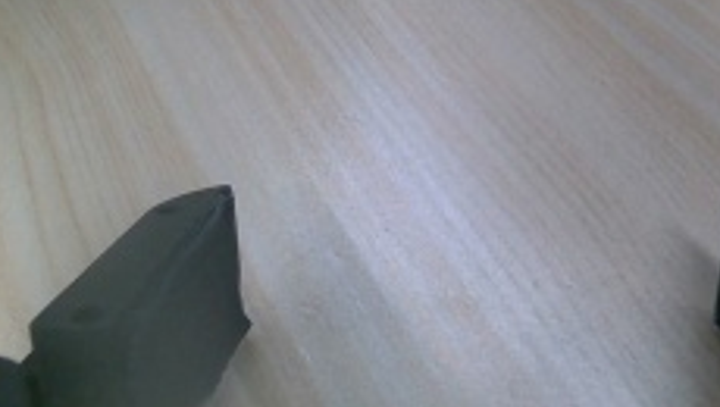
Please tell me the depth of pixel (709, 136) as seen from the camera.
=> approx. 115 mm
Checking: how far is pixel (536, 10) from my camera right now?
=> approx. 134 mm
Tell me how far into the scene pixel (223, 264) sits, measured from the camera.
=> approx. 88 mm
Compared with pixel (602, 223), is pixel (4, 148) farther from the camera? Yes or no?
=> yes
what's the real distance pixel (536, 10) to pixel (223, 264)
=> approx. 84 mm
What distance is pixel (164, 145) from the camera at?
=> approx. 131 mm
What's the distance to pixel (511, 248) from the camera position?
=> approx. 111 mm
